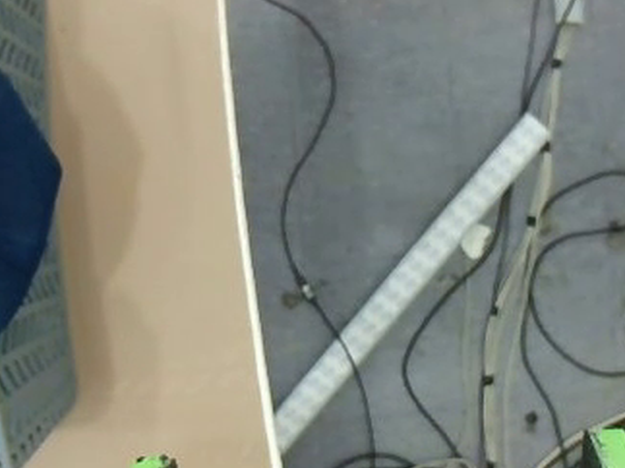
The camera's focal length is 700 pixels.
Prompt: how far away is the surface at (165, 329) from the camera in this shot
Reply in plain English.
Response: I'd say 0.40 m.

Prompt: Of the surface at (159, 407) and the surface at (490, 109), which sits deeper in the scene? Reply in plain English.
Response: That's the surface at (490, 109).

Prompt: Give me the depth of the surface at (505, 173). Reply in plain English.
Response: Maybe 1.27 m.

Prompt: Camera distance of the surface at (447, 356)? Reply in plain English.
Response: About 1.30 m.

